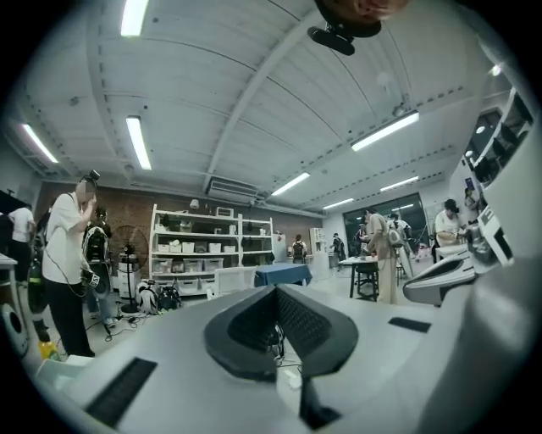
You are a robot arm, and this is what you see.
Q1. More than 150 cm between the camera and point column 221, row 236?
A1. Yes.

Q2. Between point column 268, row 227 and point column 372, row 163, what's closest to the camera?
A2. point column 372, row 163

Q3. Find the distance between point column 362, row 166 and point column 183, row 155. Use cm. A rough figure will do. Number only.
A3. 403

Q4. What's the depth to point column 362, row 166? Use cm. A rough figure will do. Number only.
A4. 266

Q5. Point column 183, row 155 nearer to the lens than point column 196, row 206?
A5. Yes.

Q6. Less than 190 cm from the camera: is that where point column 247, row 250 is?
A6. No.

